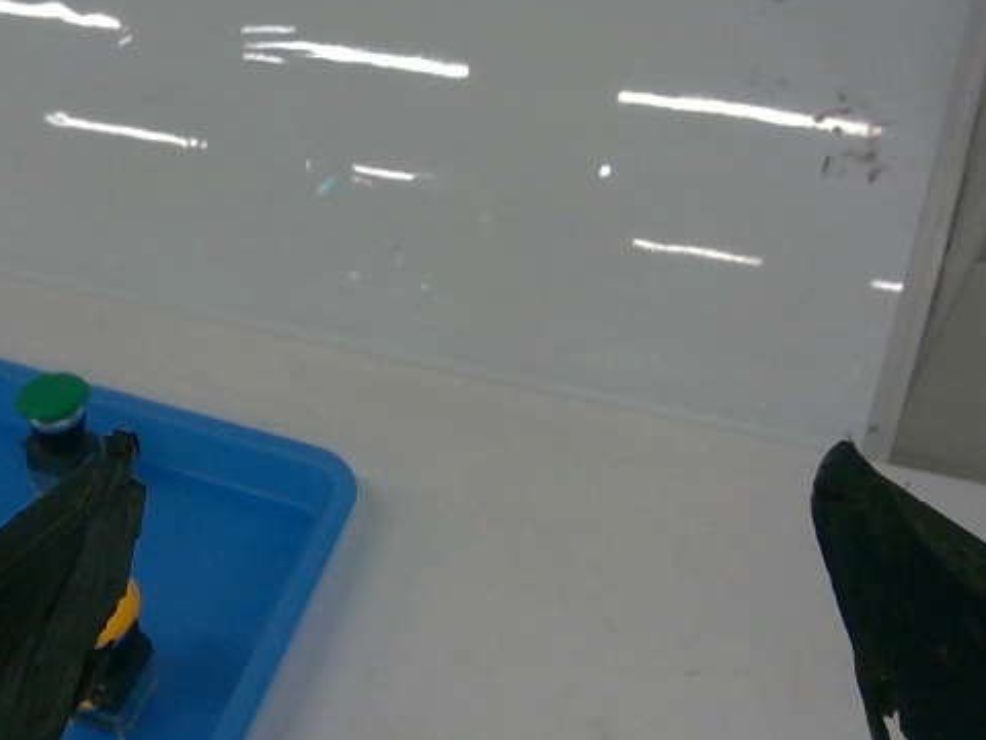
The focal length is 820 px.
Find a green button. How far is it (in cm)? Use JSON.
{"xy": [52, 395], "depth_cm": 43.9}
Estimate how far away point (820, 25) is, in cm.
54.7
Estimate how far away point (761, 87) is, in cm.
55.9
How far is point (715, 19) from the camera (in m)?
0.557
